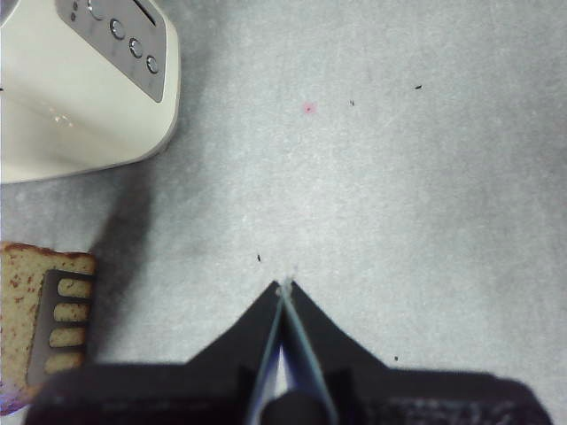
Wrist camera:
<question>Guess how far the point at <356, 262> is from the lens.</question>
<answer>The depth is 29.2 cm.</answer>
<question>which of the point at <385, 345> and the point at <307, 121> does the camera see from farther away</question>
<answer>My answer is the point at <307, 121>.</answer>
<question>Can you see whether the point at <94, 57> or the point at <394, 66> is farther from the camera?</question>
<answer>The point at <394, 66> lies farther out.</answer>
